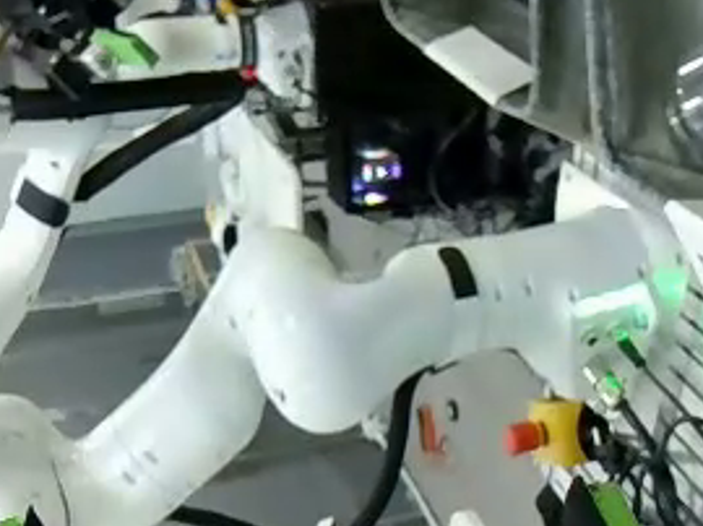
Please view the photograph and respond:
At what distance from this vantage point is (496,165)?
2644mm

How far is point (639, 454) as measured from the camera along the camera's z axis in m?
0.941

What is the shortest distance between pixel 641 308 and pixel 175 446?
0.466 meters

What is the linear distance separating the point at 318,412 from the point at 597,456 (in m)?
0.354

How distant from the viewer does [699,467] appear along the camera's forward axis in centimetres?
85.4

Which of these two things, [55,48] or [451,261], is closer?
[55,48]

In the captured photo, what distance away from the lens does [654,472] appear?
908 millimetres

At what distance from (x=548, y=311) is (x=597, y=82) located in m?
0.392

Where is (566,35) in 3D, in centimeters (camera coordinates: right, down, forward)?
(14.2, -15.0, 60.5)

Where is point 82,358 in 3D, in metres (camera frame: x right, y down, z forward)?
(-1.432, 0.503, 4.916)

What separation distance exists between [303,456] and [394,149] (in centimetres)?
222.3

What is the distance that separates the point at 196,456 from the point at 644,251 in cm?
47.9

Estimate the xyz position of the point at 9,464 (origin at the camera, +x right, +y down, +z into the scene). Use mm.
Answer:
(-310, 183, 813)

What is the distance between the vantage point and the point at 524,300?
35.39 inches

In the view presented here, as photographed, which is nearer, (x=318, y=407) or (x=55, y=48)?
(x=55, y=48)

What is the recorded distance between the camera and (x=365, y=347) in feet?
2.826

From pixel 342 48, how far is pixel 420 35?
3.869ft

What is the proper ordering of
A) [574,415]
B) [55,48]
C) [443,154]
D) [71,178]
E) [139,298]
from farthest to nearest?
[139,298]
[443,154]
[574,415]
[71,178]
[55,48]

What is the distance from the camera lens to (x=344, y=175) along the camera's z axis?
117.63 inches

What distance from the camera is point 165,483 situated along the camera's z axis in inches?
34.92

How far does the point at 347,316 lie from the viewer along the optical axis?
0.858 m

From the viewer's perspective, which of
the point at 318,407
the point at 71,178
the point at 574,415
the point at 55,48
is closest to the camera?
the point at 55,48
